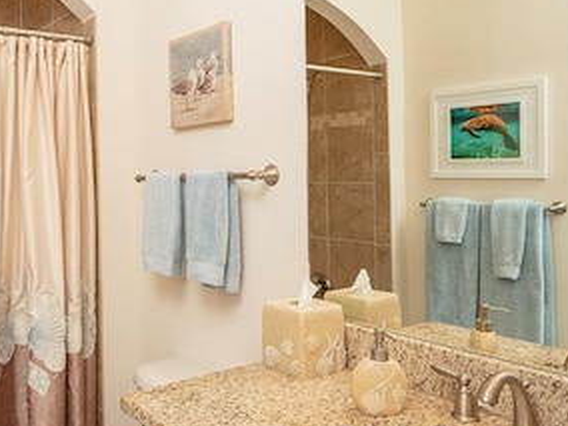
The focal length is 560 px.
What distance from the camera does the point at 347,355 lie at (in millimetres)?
1441

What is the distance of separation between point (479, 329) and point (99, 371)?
53.0 inches

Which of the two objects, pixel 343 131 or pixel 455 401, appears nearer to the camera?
pixel 455 401

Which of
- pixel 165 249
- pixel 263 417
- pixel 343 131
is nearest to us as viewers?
pixel 263 417

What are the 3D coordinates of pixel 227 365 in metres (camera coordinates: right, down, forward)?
(-0.19, 0.47, 1.76)

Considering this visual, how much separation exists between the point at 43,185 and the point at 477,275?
1313mm

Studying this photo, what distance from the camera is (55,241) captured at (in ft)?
5.90

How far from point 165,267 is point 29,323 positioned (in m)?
0.52

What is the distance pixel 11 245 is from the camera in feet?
5.70

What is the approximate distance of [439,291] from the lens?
135 cm

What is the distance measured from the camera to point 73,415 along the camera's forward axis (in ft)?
6.23

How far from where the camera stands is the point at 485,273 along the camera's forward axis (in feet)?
4.21

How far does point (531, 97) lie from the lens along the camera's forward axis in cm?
120

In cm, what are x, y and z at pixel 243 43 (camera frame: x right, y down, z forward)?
(-13, -50, 163)

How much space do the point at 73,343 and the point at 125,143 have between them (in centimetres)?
76

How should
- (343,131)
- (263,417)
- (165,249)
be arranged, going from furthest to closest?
(165,249) → (343,131) → (263,417)

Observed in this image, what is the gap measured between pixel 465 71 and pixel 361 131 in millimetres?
262

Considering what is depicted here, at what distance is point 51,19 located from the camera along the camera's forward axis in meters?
2.60

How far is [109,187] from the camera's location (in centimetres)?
202

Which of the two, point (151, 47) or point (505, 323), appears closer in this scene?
point (505, 323)

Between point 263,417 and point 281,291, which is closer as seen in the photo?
point 263,417

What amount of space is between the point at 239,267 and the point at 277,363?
334 mm

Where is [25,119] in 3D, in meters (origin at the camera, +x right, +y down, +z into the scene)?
(-0.88, -0.32, 1.74)
